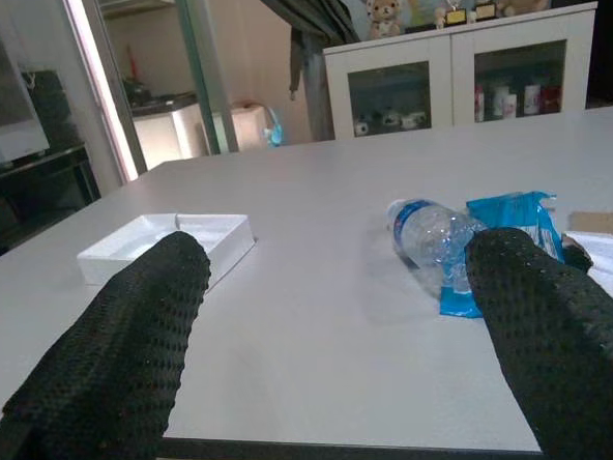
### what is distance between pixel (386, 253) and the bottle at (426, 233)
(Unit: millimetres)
97 millimetres.

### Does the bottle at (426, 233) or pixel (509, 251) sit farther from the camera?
The bottle at (426, 233).

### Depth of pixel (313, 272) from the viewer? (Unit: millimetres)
398 millimetres.

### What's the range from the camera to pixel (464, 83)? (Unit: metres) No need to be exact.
1.11 metres.

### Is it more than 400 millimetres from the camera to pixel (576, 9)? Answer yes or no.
Yes.

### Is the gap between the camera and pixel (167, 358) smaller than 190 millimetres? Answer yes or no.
Yes.

